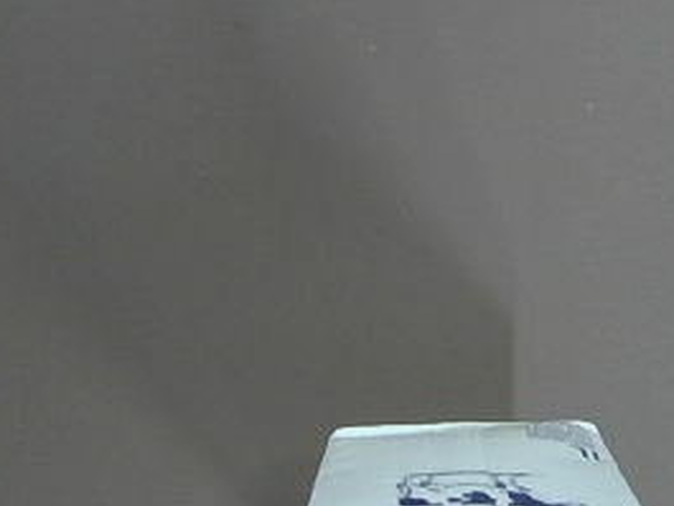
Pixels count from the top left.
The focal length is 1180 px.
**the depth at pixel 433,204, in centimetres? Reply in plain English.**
Around 36.7 cm.

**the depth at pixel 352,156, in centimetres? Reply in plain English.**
Around 36.8 cm.

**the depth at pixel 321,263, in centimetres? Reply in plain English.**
Around 37.3 cm.

